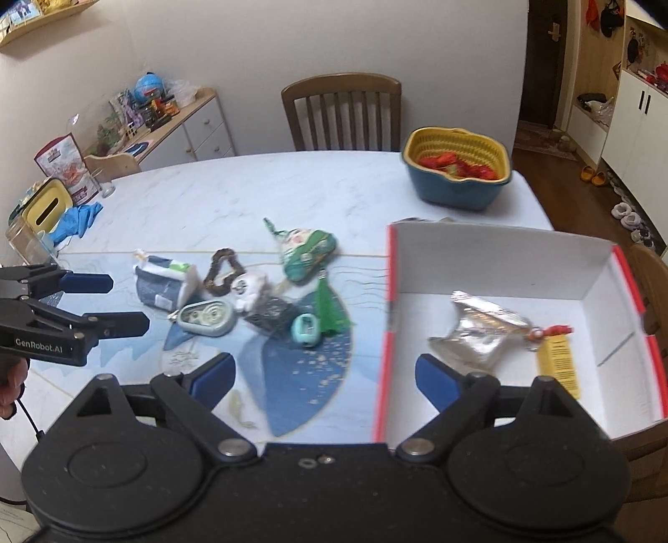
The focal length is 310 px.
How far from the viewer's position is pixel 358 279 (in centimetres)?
37.5

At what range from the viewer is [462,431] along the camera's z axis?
0.06 metres

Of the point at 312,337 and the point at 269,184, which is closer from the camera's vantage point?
the point at 312,337

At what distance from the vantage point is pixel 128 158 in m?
0.68

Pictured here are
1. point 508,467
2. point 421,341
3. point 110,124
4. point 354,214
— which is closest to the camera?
point 508,467

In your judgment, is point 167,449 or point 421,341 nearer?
point 167,449

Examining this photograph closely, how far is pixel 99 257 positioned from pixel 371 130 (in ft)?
3.28

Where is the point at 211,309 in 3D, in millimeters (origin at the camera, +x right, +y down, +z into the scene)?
(-140, 24, 359)

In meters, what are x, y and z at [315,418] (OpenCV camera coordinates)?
(-0.011, 0.125, 0.284)

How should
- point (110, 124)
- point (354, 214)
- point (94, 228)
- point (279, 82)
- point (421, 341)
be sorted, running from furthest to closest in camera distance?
1. point (279, 82)
2. point (110, 124)
3. point (94, 228)
4. point (354, 214)
5. point (421, 341)

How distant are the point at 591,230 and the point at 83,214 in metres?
2.18

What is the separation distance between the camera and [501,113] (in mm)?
926

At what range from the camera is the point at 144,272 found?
0.37 meters

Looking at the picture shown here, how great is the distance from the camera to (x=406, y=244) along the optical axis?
0.970ft

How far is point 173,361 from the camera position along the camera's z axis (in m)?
0.34

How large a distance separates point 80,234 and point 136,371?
46.6 cm

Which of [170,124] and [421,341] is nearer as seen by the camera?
[421,341]

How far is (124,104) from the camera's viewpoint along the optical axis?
33.04 inches

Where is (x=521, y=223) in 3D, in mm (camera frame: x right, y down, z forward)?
(297, -100, 400)

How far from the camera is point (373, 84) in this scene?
886mm

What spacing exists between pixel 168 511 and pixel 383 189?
504 millimetres

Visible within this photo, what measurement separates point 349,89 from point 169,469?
1.15 m

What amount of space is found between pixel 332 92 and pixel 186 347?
0.99 m
